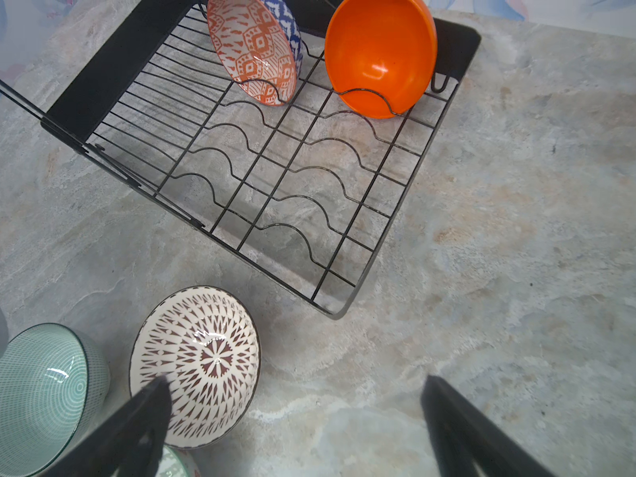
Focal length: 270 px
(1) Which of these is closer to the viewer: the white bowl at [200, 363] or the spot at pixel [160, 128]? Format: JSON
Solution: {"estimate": "white bowl at [200, 363]"}
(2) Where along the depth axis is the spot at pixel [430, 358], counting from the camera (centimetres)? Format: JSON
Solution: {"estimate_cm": 25}
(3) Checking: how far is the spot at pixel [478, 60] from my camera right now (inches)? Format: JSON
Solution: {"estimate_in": 13}
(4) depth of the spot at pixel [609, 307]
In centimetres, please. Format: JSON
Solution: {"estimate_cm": 25}
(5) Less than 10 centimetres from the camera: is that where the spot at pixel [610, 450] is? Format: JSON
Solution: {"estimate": false}
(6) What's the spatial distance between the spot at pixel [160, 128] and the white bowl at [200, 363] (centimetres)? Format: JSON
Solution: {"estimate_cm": 30}
